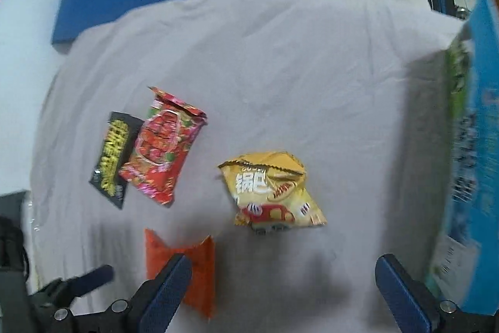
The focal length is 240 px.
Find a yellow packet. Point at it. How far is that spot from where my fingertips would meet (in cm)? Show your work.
Where the fingertips would meet: pixel (284, 255), depth ≈ 12.9 cm
Yellow packet: pixel (273, 190), depth ≈ 18.6 cm
Forward = object depth - fingertip depth = 18.6 - 12.9 = 5.7 cm
Right of the fingertips ≈ -0.8 cm
Down from the fingertips ≈ -3.6 cm
Distance = sqrt(forward^2 + right^2 + down^2) = sqrt(5.7^2 + (-0.8)^2 + (-3.6)^2) = 6.8 cm
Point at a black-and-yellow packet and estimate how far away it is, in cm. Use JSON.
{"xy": [111, 155], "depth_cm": 25.4}
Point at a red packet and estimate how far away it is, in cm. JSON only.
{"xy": [163, 147], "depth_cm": 21.7}
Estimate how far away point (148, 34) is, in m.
0.259
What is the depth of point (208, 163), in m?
0.226
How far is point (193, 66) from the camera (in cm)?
23.6
